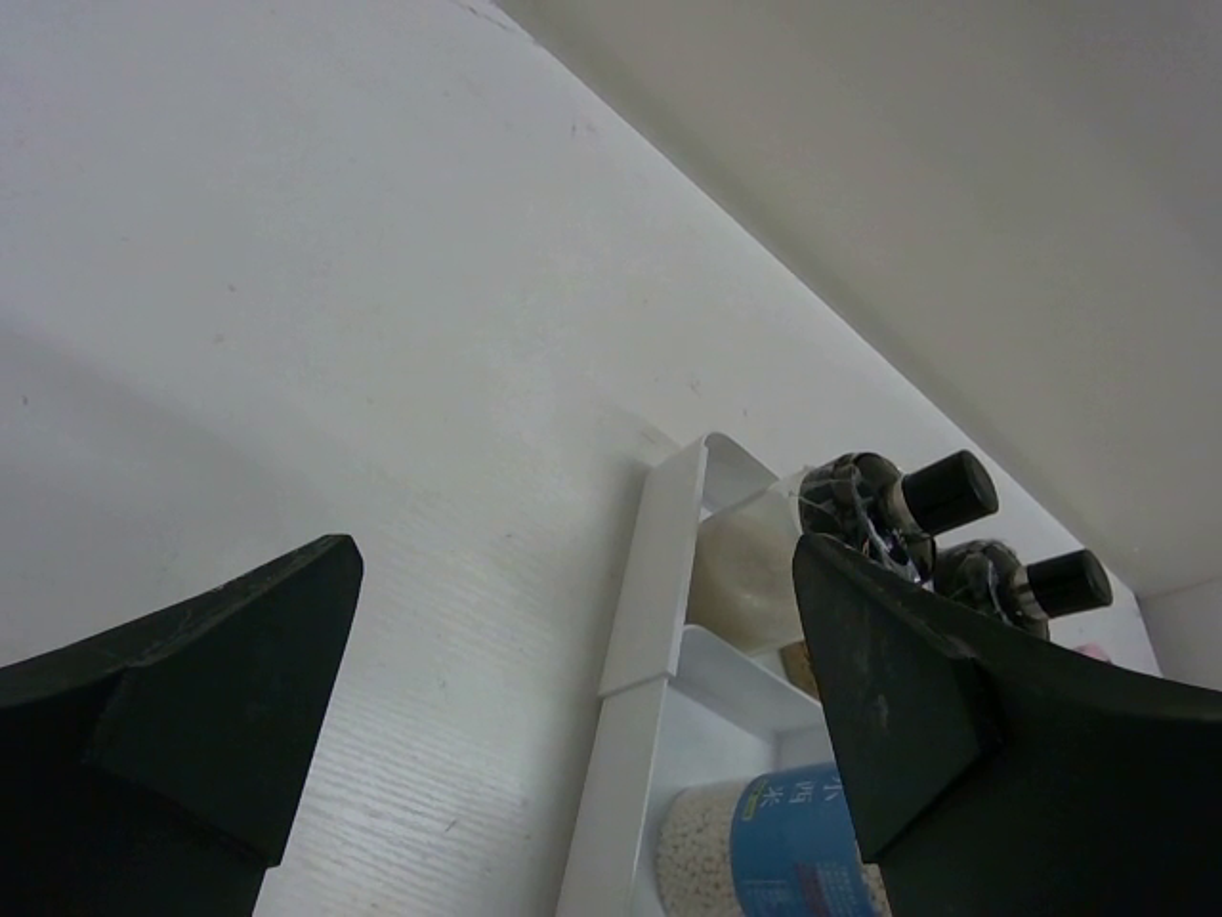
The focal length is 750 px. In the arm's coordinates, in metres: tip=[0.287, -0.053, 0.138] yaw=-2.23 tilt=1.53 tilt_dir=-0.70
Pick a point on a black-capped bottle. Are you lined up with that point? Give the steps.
Black-capped bottle: at (978, 574)
Where the gripper would land if lowered vertically: (322, 711)
Offset right in the image ≈ 0.226 m
Offset up in the image ≈ 0.076 m
Image right, in the arm's axes = (cos(yaw), sin(yaw)) = (cos(-2.23), sin(-2.23)) = (-0.612, -0.790)
Image up, in the arm's axes = (-sin(yaw), cos(yaw)) = (0.790, -0.612)
Move = offset right · image right + offset up · image up = 0.226 · (-0.612, -0.790) + 0.076 · (0.790, -0.612) = (-0.078, -0.225) m
Target = tip + move = (0.287, -0.053) + (-0.078, -0.225) = (0.209, -0.278) m
Distance to move = √((-0.078)² + (-0.225)²) = 0.238 m
Lined up (within 0.02 m)? 0.238 ≥ 0.02, so no
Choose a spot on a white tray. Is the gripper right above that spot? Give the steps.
White tray: at (694, 715)
Where the gripper would land if lowered vertically: (322, 711)
Offset right in the image ≈ 0.156 m
Offset up in the image ≈ 0.029 m
Image right, in the arm's axes = (cos(yaw), sin(yaw)) = (cos(-2.23), sin(-2.23)) = (-0.612, -0.790)
Image up, in the arm's axes = (-sin(yaw), cos(yaw)) = (0.790, -0.612)
Move = offset right · image right + offset up · image up = 0.156 · (-0.612, -0.790) + 0.029 · (0.790, -0.612) = (-0.073, -0.141) m
Target = tip + move = (0.287, -0.053) + (-0.073, -0.141) = (0.214, -0.194) m
Distance to move = √((-0.073)² + (-0.141)²) = 0.159 m
Lined up (within 0.02 m)? 0.159 ≥ 0.02, so no
